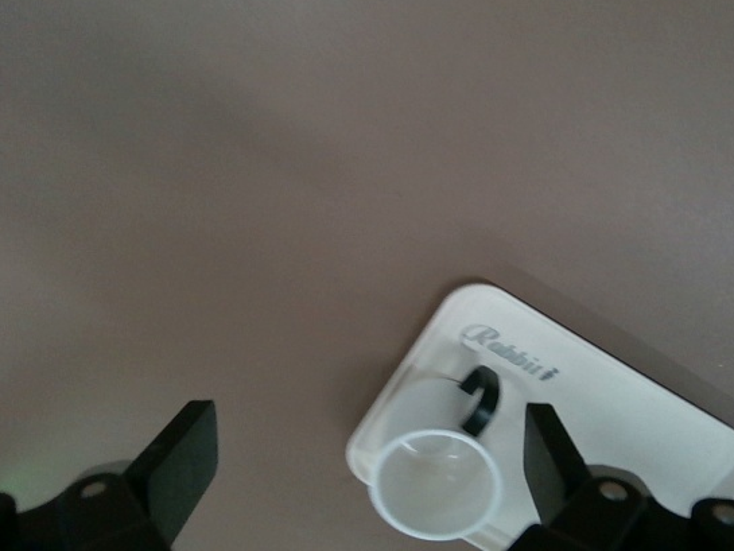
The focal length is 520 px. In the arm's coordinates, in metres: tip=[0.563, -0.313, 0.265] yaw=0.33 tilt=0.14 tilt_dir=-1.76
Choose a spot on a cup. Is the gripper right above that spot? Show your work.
Cup: pixel (435, 487)
Where the gripper would land: (413, 240)
Gap right in the picture ≈ 0.018 m
Gap up in the picture ≈ -0.197 m
Picture right, in the arm's axes = (cos(yaw), sin(yaw)) = (cos(0.33), sin(0.33)) = (0.946, 0.324)
Picture up, in the arm's axes = (-sin(yaw), cos(yaw)) = (-0.324, 0.946)
Move = gap right × picture right + gap up × picture up = 0.018 × (0.946, 0.324) + (-0.197) × (-0.324, 0.946) = (0.081, -0.181) m
New position = tip + move = (0.563, -0.313) + (0.081, -0.181) = (0.644, -0.494) m
Distance to move = √(0.081² + (-0.181)²) = 0.198 m
Lined up (within 0.02 m)? 0.198 ≥ 0.02, so no
